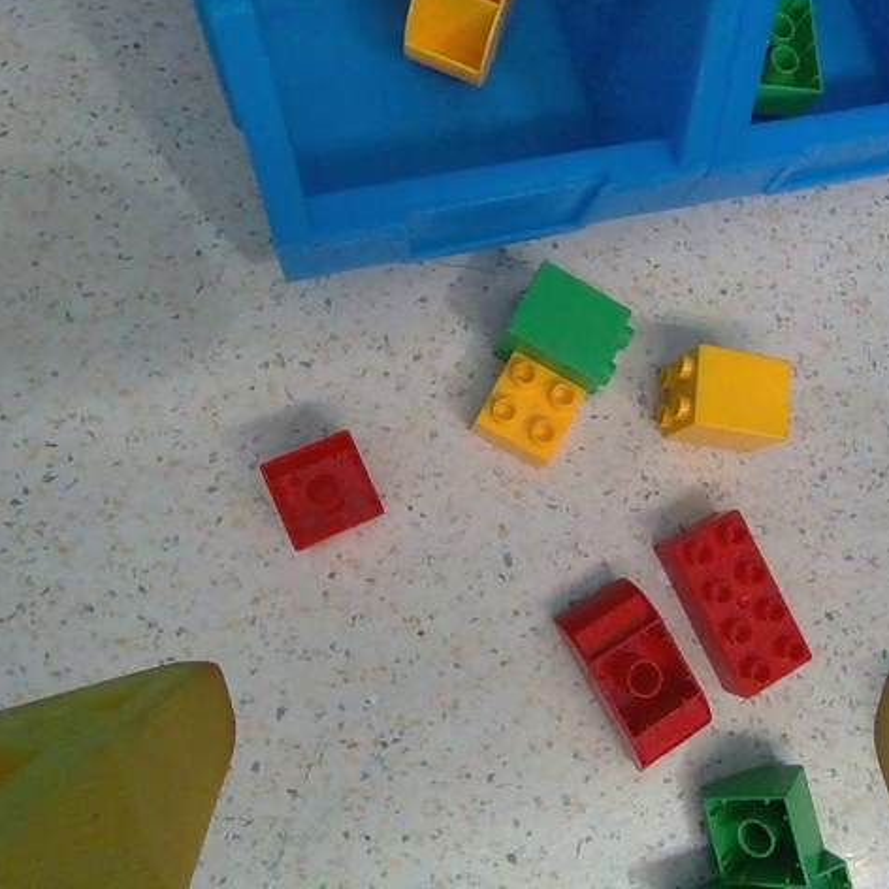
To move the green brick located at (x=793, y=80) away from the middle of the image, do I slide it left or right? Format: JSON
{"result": "right"}

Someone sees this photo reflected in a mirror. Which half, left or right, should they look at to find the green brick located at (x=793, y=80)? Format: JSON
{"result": "left"}

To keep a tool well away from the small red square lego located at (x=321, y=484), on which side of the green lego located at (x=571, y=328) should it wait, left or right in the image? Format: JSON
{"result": "right"}

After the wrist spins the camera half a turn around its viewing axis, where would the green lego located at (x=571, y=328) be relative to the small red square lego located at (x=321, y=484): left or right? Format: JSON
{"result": "left"}

